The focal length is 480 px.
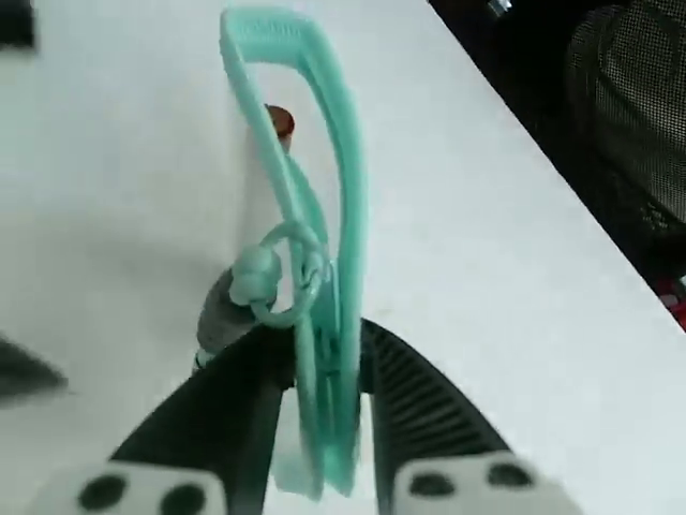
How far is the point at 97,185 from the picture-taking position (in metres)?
0.285

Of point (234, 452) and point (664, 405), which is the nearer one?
point (234, 452)

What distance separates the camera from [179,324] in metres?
0.279

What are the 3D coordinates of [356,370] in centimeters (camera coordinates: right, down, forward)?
(0.0, 2.8, 12.0)

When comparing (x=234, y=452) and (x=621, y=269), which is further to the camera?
(x=621, y=269)

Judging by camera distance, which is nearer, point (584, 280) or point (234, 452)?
point (234, 452)

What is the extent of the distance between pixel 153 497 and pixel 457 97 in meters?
0.407

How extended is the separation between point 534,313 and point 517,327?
0.070 ft

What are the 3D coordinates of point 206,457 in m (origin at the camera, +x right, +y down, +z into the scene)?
(-0.025, 0.033, 0.081)

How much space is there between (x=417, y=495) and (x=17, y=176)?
29.1cm

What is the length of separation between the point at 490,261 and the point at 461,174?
0.247 ft

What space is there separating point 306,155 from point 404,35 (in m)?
0.159

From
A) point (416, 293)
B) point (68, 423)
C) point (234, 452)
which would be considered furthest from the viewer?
point (416, 293)

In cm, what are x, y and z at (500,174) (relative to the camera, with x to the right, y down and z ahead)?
(12.2, -7.1, 41.0)

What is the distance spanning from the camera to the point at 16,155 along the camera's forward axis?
0.897 ft

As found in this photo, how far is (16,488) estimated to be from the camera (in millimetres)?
228

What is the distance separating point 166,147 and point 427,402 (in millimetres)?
269

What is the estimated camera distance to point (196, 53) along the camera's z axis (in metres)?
0.338

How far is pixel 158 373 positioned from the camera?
267 millimetres

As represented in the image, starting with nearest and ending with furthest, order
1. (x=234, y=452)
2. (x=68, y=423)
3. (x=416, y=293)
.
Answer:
(x=234, y=452) → (x=68, y=423) → (x=416, y=293)

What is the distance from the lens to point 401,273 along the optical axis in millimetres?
344

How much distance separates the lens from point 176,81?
0.325 m

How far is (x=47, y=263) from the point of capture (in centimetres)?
26.3
